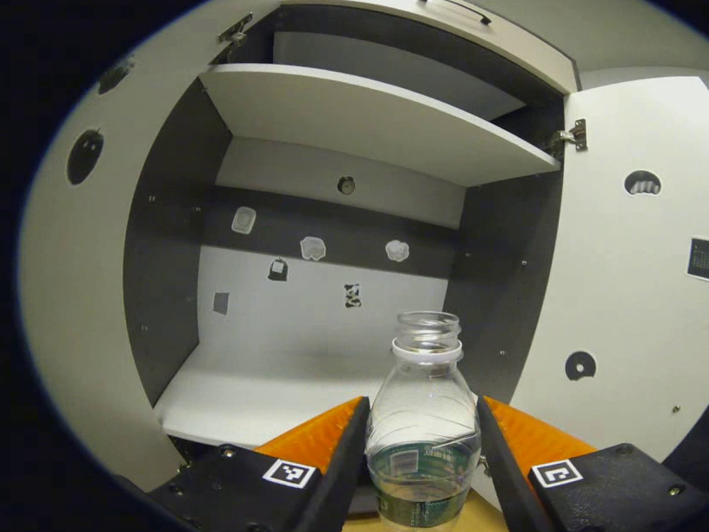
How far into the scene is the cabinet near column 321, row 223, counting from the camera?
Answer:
About 46.4 cm.
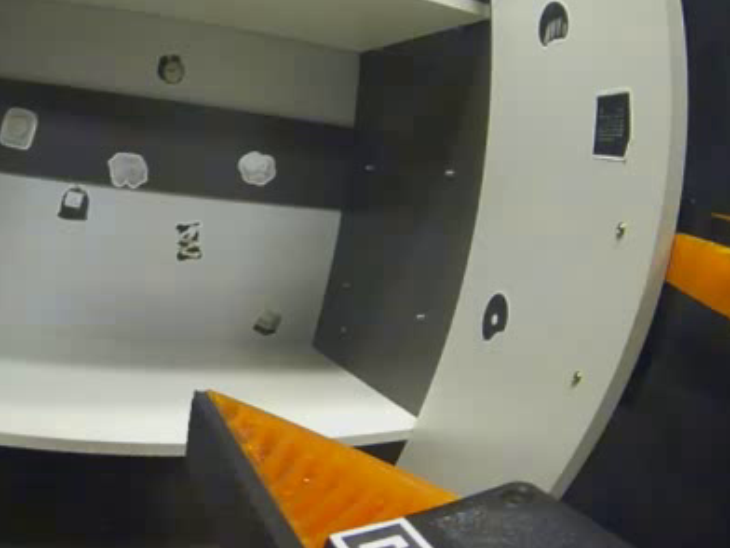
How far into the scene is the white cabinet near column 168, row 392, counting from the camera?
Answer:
About 53.0 cm.
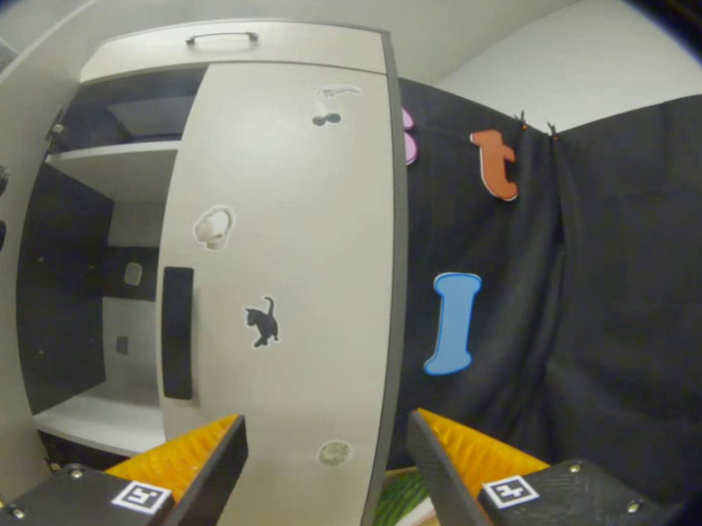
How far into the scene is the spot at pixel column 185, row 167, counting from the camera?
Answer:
About 29.2 cm.
